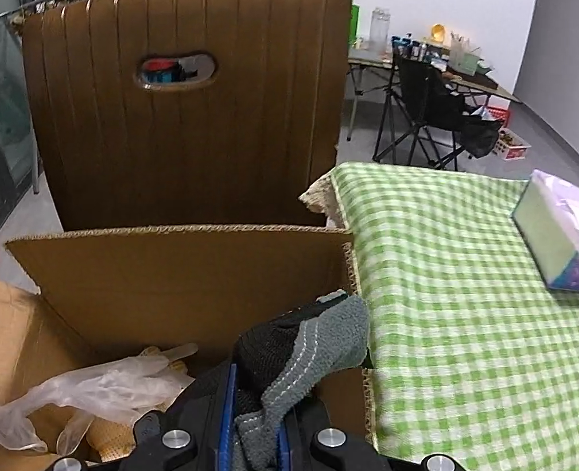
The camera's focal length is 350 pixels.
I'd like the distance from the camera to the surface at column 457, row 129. The picture puts the surface at column 457, row 129 at a depth of 140.7 cm.
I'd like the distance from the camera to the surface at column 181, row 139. The picture puts the surface at column 181, row 139 at a depth of 41.2 cm.
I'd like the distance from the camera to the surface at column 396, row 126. The picture puts the surface at column 396, row 126 at a depth of 197.7 cm.
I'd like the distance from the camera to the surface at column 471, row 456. The picture puts the surface at column 471, row 456 at a depth of 15.1 cm.
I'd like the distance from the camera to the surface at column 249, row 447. The picture puts the surface at column 249, row 447 at a depth of 7.8 cm.
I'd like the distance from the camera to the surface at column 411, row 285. The picture puts the surface at column 411, row 285 at a depth of 23.3 cm.
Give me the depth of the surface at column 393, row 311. The camera is separated from the surface at column 393, row 311 by 21.2 cm.
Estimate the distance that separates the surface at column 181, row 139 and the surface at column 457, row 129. Taking depth into account, the surface at column 181, row 139 and the surface at column 457, row 129 are 138.0 cm apart.
